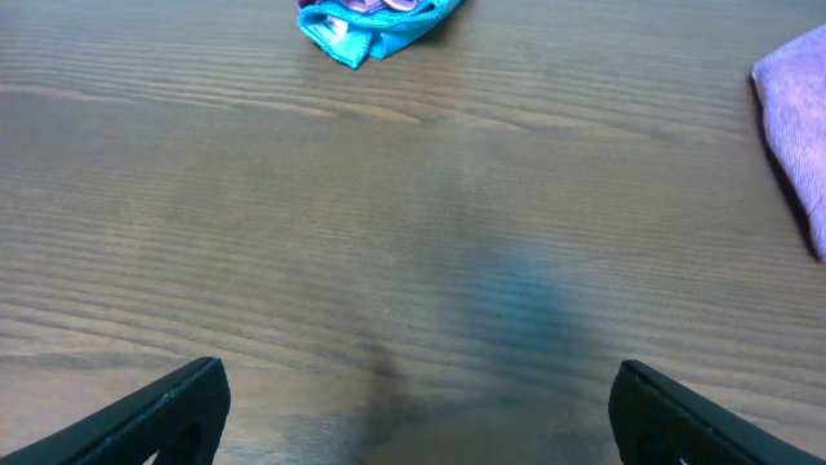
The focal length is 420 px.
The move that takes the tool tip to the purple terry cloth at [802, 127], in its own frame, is 9.7 inches right, 0.6 inches up and 7.8 inches forward.
